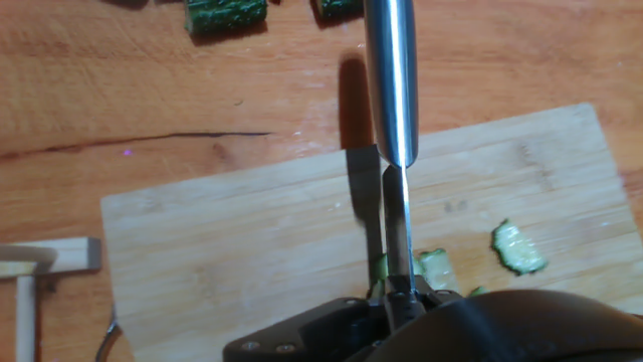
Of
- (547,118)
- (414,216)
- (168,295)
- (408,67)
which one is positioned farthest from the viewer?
(547,118)

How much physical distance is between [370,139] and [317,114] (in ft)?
0.134

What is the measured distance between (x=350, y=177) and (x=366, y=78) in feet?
0.264

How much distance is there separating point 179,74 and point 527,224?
10.05 inches

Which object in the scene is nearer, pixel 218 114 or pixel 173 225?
pixel 173 225

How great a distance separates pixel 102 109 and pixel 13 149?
2.43 inches

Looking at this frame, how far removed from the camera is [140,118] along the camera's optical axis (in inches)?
12.19

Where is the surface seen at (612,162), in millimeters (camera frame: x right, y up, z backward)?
(192, 14, -308)

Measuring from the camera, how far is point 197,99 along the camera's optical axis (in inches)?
12.41

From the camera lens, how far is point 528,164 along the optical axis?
30.3 centimetres

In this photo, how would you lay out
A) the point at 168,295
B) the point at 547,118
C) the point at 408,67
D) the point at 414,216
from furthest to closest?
1. the point at 547,118
2. the point at 414,216
3. the point at 168,295
4. the point at 408,67

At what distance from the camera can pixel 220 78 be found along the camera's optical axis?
32.0 centimetres

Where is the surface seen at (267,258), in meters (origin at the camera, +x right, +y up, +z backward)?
(-0.037, -0.046, -0.278)

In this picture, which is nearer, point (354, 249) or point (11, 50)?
point (354, 249)

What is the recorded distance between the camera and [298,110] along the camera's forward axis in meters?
0.319

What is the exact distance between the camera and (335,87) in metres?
0.324

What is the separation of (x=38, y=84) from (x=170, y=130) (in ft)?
0.310

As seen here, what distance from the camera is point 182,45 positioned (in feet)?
1.059

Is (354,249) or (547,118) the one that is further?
(547,118)

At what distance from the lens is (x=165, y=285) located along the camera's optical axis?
10.65 inches

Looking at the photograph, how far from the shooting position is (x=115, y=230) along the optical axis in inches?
10.85

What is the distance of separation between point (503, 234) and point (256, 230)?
0.156 metres

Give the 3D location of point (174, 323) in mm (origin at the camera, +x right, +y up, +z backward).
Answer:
(-90, -82, -266)
